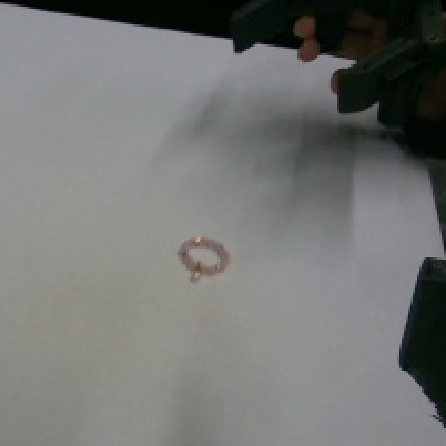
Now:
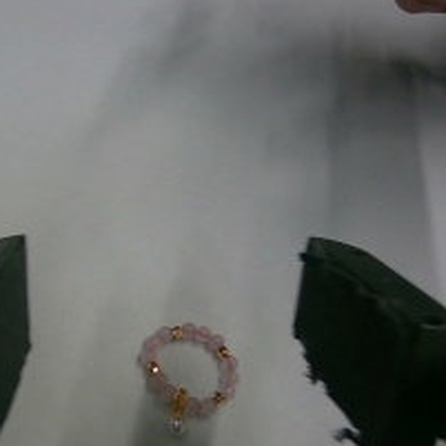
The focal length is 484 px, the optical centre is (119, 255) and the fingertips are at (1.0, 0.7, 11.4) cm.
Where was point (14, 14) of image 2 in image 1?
[108, 103]
